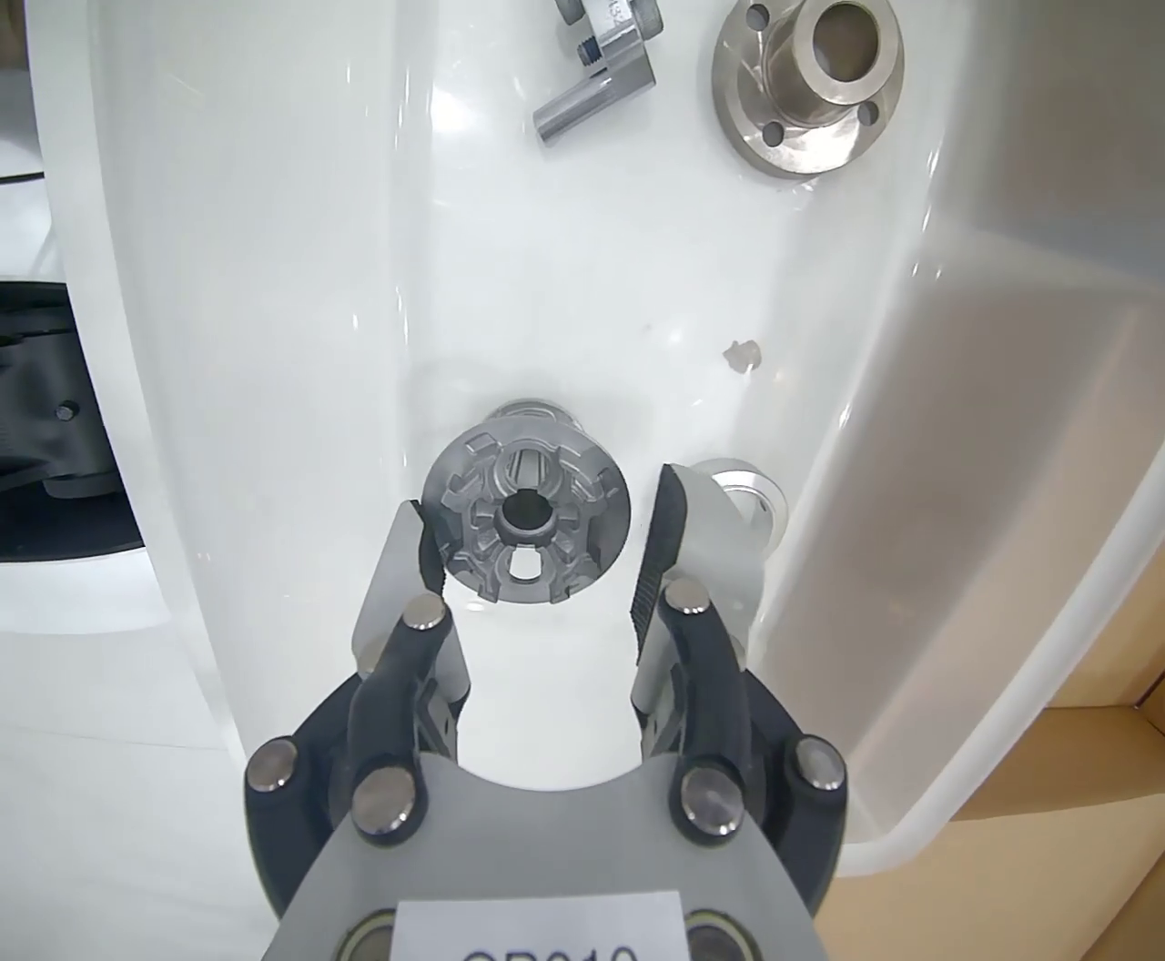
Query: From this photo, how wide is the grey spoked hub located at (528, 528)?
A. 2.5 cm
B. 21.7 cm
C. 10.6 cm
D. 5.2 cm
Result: D
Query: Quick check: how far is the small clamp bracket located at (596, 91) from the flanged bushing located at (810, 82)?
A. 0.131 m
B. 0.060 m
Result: B
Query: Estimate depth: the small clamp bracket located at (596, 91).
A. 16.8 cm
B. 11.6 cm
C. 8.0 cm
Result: B
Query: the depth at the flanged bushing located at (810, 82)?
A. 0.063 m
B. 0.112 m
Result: B
